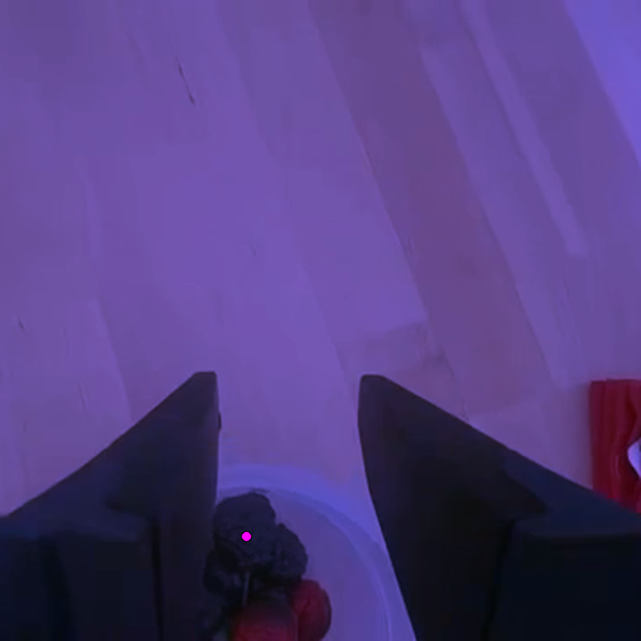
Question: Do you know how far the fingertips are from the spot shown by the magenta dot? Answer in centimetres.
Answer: 11.5 cm

